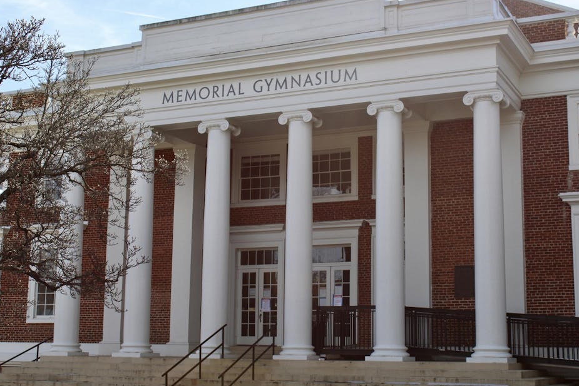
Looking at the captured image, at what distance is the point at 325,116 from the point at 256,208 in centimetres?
382

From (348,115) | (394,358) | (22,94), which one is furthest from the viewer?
(348,115)

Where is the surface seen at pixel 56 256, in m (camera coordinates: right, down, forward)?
(-3.67, 0.99, 13.54)

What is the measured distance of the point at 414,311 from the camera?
61.8ft

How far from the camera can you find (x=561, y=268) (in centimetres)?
1885

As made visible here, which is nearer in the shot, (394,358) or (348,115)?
(394,358)

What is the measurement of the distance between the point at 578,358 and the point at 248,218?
9689 millimetres

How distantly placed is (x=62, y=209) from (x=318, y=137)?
33.8 feet

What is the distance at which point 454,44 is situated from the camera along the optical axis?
59.6ft

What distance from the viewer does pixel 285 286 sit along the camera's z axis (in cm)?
1877

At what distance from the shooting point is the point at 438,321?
19.0 meters

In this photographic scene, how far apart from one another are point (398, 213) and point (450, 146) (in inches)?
131

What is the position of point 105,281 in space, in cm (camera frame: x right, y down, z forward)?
(-287, 138, 1343)

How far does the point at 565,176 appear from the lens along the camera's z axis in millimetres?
19192

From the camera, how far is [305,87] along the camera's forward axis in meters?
19.6

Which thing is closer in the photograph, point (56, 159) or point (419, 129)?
point (56, 159)

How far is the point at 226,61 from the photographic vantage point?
2009 cm

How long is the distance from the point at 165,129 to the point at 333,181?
14.9 ft

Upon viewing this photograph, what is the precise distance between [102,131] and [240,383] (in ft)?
19.8

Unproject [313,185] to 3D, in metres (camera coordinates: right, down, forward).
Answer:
(0.64, -0.20, 22.63)

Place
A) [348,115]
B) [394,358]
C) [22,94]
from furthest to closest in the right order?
[348,115] > [394,358] > [22,94]

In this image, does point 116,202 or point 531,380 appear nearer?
point 531,380

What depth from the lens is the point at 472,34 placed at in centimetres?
1787
